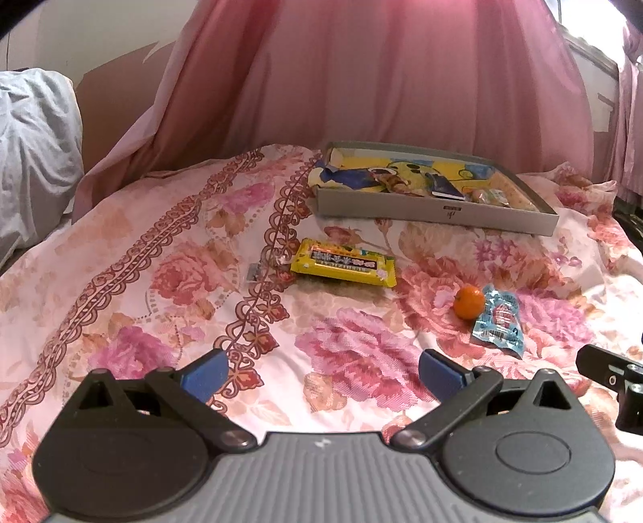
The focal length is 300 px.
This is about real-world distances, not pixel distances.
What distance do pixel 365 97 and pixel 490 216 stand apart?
47.1cm

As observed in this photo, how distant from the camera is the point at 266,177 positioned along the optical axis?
0.424 meters

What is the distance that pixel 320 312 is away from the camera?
283 mm

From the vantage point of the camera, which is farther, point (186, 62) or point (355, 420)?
point (186, 62)

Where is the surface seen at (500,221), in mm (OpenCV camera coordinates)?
(235, -77, 342)

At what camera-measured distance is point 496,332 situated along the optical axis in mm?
269

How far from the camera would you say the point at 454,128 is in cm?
62.3

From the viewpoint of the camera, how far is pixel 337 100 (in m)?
0.631

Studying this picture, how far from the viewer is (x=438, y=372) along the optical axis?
11.3cm

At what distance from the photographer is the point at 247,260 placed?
0.337m

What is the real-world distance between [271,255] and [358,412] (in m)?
0.204

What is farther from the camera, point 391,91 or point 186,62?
point 391,91

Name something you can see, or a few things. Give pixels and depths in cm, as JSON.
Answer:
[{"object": "light-blue candy packet", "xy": [499, 325], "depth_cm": 27.4}, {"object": "yellow snack bar", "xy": [345, 262], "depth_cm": 31.5}, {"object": "small orange fruit", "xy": [469, 302], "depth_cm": 28.6}, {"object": "shallow grey box", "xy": [434, 212], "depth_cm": 34.6}]

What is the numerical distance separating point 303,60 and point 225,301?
556mm

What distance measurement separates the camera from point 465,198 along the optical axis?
35.1 cm

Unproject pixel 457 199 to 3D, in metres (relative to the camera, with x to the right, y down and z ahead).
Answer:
(0.173, -0.105, 0.351)

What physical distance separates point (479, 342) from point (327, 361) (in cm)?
15.7

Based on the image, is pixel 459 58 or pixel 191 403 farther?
pixel 459 58
